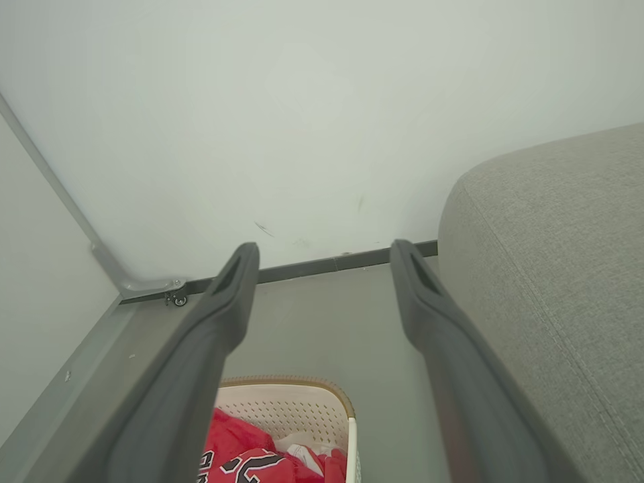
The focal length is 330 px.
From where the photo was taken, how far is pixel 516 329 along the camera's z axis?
0.974 ft

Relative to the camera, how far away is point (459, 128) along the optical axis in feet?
2.344

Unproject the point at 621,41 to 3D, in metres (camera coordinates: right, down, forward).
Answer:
(0.524, -0.350, 0.597)

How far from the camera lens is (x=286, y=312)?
34.20 inches

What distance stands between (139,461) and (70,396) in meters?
0.979

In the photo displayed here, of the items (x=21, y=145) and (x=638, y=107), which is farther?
(x=21, y=145)

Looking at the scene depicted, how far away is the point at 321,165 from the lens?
30.84 inches

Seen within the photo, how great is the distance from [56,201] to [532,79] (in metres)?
1.144

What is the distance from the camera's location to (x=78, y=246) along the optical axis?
0.893m

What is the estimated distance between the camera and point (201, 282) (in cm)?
99.7

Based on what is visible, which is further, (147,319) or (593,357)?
(147,319)

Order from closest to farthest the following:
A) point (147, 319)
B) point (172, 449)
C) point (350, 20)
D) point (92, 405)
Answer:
point (172, 449) → point (350, 20) → point (92, 405) → point (147, 319)

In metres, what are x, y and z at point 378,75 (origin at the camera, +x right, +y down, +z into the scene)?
(0.110, -0.321, 0.671)

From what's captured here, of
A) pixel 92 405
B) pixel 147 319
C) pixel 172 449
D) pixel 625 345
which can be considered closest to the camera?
pixel 172 449

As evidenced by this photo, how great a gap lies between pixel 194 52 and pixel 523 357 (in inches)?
29.57

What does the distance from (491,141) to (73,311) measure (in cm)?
107.9

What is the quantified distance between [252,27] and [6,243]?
28.13 inches

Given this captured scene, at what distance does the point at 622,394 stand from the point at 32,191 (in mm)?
1119

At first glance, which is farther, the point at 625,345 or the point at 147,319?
the point at 147,319

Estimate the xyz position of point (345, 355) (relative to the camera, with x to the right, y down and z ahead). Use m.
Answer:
(0.052, 0.248, 0.709)

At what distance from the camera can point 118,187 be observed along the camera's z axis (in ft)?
2.805

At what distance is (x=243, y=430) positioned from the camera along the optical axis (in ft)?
1.717

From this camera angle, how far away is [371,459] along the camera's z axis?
0.526 m
